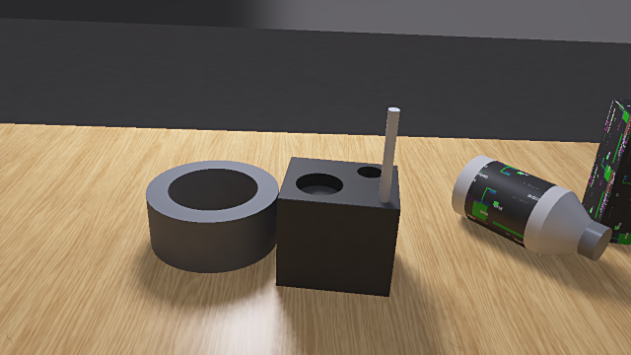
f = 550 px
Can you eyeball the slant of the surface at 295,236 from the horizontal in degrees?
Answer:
Approximately 90°
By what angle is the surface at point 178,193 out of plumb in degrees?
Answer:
Approximately 0°
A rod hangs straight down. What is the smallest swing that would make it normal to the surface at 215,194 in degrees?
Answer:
Approximately 90°
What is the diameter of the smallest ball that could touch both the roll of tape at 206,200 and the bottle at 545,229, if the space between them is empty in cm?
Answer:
Approximately 16.4 cm
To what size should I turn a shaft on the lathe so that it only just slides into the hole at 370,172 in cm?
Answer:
Approximately 2.1 cm
